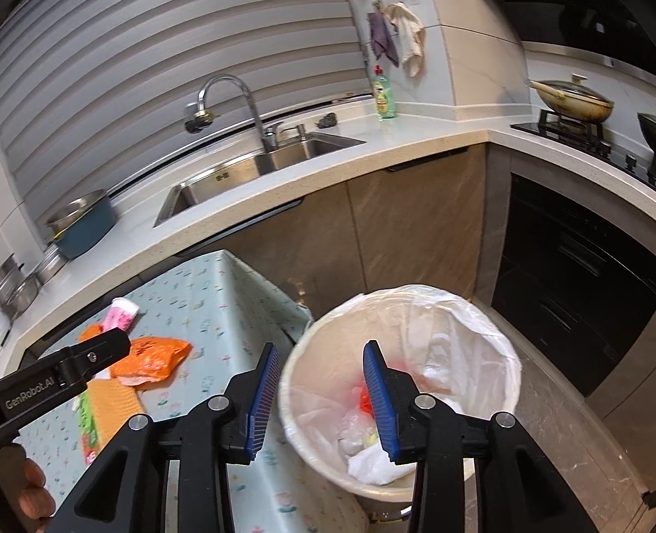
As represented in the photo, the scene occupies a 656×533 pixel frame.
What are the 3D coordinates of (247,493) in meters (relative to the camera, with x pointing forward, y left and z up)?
(0.164, 0.067, -0.188)

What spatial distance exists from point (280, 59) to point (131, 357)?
1.120 m

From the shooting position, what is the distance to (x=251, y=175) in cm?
94.6

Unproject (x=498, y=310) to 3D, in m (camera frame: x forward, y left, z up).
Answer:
(0.986, -0.713, -0.173)

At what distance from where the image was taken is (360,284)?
30.45 inches

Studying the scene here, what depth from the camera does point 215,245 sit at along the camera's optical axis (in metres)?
0.541

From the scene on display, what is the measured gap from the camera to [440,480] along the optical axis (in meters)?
0.046

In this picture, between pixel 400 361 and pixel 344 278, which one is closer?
pixel 400 361

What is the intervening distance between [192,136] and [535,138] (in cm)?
116.7

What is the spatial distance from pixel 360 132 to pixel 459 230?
449mm

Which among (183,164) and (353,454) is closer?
(353,454)

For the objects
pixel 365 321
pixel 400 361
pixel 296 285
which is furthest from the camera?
pixel 296 285

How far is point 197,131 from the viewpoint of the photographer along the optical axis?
68.0 cm

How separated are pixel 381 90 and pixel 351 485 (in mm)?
1113

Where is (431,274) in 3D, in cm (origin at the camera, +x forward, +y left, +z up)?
(88.9, -34.9, -2.4)

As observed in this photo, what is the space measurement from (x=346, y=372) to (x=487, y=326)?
21.7 centimetres

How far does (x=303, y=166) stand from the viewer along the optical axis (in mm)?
590

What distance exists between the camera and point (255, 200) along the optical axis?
52.2cm

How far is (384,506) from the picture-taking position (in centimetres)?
32.0

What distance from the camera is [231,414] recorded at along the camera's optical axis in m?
0.071

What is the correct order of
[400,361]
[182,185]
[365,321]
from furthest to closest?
[182,185]
[400,361]
[365,321]

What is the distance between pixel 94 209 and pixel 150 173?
12.27 inches

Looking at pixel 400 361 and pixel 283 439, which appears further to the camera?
pixel 400 361
